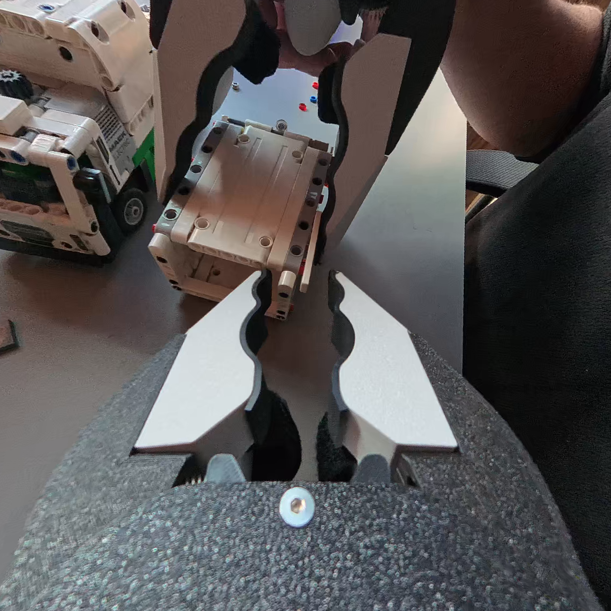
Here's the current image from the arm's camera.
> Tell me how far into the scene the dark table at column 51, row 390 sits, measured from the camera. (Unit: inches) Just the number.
5.6
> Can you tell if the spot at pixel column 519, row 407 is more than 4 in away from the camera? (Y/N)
Y
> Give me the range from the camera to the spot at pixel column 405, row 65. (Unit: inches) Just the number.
4.5
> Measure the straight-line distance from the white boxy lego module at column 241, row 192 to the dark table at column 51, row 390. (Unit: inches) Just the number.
5.5
